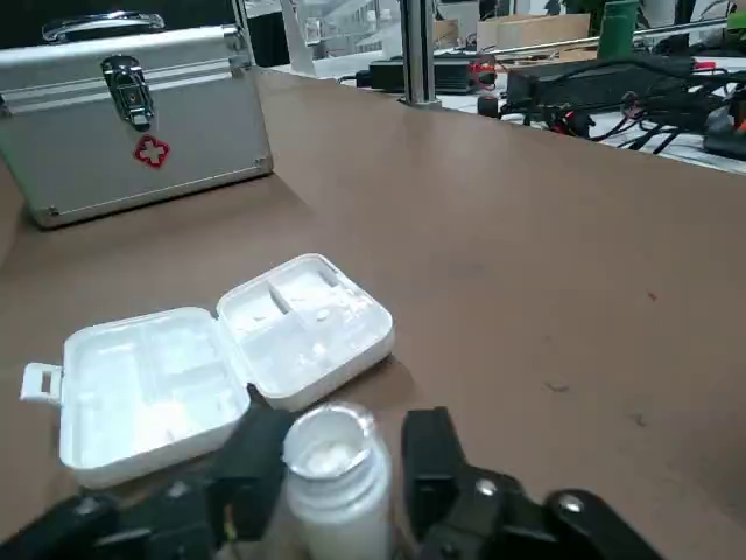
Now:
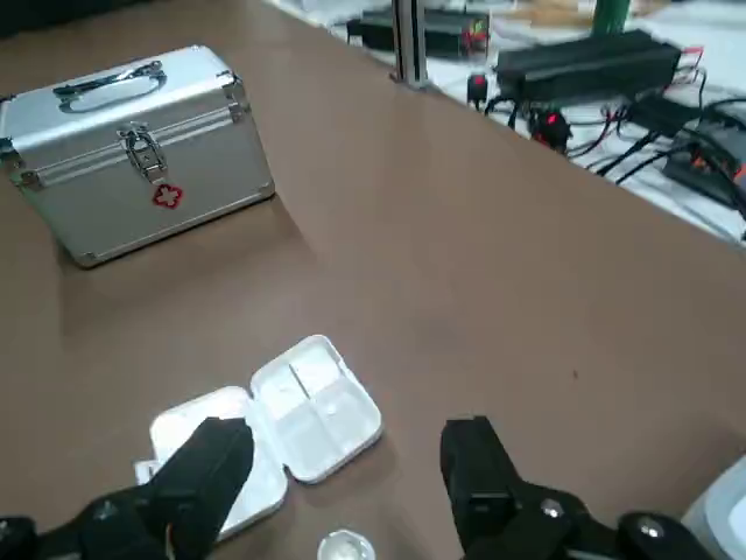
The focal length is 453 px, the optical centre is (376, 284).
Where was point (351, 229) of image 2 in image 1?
[355, 193]
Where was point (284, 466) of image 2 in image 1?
[249, 384]
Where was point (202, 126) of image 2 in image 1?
[198, 75]
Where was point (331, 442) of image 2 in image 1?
[319, 354]
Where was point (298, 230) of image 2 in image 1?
[296, 196]
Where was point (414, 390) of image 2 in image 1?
[435, 316]
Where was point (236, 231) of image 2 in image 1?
[225, 199]
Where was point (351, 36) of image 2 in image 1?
[360, 86]
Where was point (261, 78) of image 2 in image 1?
[270, 108]
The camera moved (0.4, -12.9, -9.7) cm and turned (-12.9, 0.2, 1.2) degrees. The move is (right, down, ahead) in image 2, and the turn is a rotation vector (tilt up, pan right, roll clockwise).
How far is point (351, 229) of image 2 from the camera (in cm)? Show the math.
Same point in image 1: (355, 193)
Lens distortion: small
With the camera's turn undone = (355, 193) rotated by (12.9, -0.2, -1.2) degrees = (349, 80)
Shift in y = 80 - 229 = -149 px
Pixels from centre = 80 - 284 = -204 px
Depth = (focal length × move down - pixels from centre × move ahead) / shift = (453 × (-12.9) - (-204) × (-9.7)) / (-149) = (-5843.7 - 1978.8) / (-149) = -7822.5 / (-149) = 52.5 cm
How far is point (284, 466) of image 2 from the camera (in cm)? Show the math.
Same point in image 1: (249, 384)
Lens distortion: small
With the camera's turn undone = (249, 384) rotated by (12.9, -0.2, -1.2) degrees = (251, 283)
Shift in y = 283 - 466 = -183 px
Pixels from centre = 283 - 284 = -1 px
Depth = (focal length × move down - pixels from centre × move ahead) / shift = (453 × (-12.9) - (-1) × (-9.7)) / (-183) = (-5843.7 - 9.7) / (-183) = -5853.4 / (-183) = 32.0 cm
